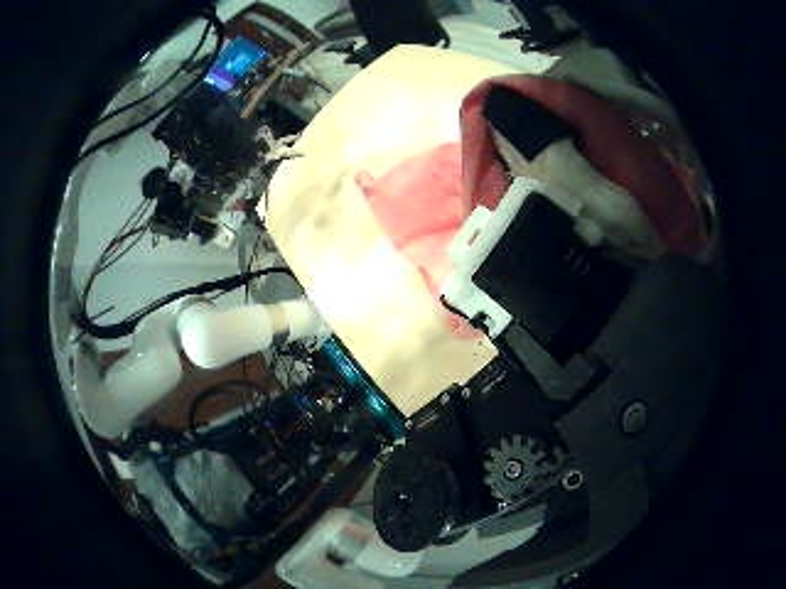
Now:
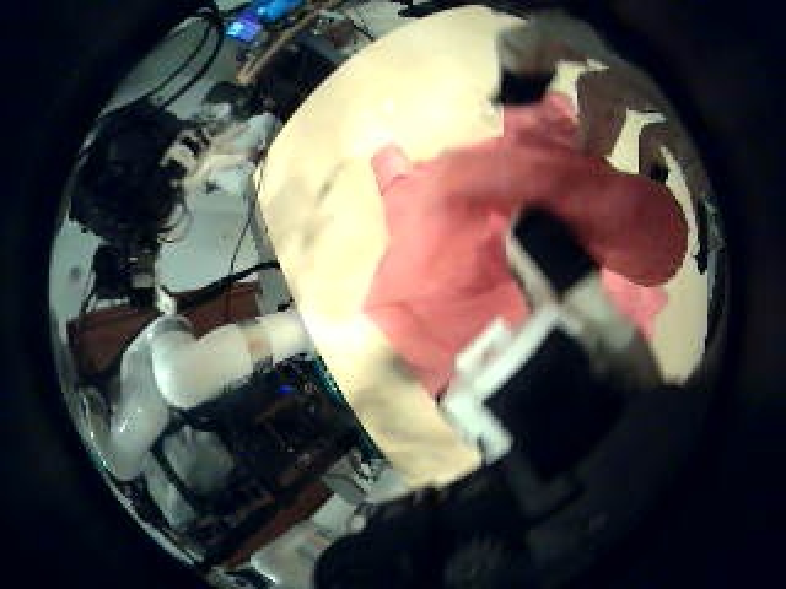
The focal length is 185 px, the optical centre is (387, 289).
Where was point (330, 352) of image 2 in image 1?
[338, 316]
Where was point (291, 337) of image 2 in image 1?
[303, 314]
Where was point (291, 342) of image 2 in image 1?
[304, 318]
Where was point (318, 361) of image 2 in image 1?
[328, 345]
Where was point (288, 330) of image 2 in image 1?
[301, 308]
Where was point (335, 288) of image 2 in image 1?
[336, 260]
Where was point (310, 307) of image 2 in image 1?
[318, 285]
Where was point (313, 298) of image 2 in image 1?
[319, 276]
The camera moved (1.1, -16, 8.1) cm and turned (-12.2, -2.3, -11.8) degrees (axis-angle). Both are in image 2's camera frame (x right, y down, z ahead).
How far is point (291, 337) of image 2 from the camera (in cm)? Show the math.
Match in image 1: (303, 314)
Lens distortion: too large to triangulate
Depth by eye ≈ 32.4 cm
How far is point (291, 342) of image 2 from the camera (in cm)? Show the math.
Match in image 1: (304, 318)
Lens distortion: too large to triangulate
Depth by eye ≈ 32.2 cm
